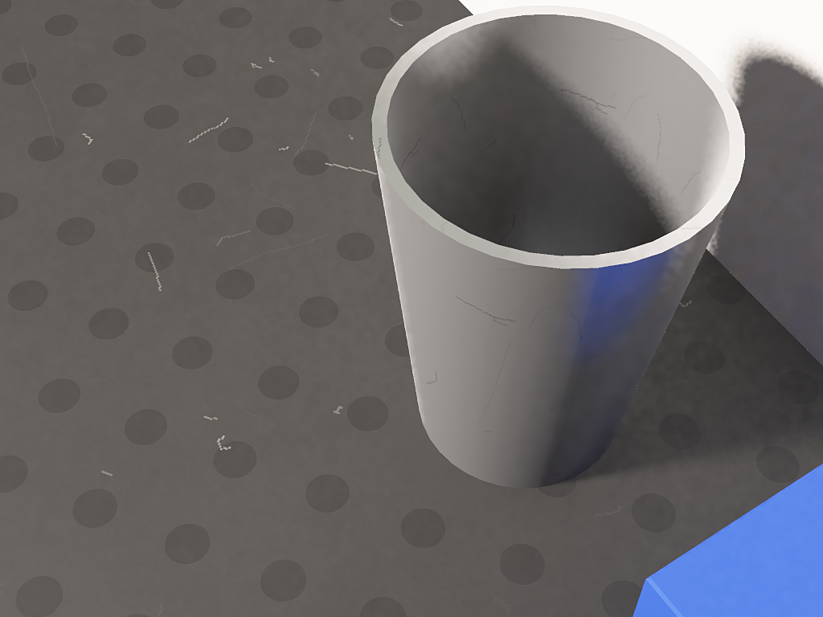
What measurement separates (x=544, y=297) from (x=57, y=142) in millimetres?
202

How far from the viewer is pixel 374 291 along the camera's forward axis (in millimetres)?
359

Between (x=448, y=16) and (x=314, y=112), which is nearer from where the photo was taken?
(x=314, y=112)

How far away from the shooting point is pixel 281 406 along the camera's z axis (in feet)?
1.102

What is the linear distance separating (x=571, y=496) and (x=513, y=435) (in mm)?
33

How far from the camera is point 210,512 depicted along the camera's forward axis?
317mm

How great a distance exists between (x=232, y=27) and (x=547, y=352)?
0.209m

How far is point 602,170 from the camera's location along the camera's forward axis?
1.005 ft

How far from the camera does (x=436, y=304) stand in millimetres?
266

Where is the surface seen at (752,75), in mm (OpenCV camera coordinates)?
(83, -57, 321)

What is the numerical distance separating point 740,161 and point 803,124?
6.6cm

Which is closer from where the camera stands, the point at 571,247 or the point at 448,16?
the point at 571,247

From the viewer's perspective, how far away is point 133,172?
1.265 feet

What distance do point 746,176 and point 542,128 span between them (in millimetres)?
68

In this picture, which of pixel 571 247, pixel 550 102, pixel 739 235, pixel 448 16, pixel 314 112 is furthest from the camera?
pixel 448 16

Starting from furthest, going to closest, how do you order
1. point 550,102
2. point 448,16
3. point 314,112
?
point 448,16 > point 314,112 > point 550,102

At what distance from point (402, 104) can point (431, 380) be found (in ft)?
0.211

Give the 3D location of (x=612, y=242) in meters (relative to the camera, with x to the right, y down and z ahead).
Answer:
(0.048, -0.016, 0.317)

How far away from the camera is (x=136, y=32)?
0.424m

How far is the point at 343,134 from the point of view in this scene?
0.397m

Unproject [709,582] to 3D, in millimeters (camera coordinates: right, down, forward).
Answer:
(61, 56, 267)

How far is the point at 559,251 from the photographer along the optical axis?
329 millimetres
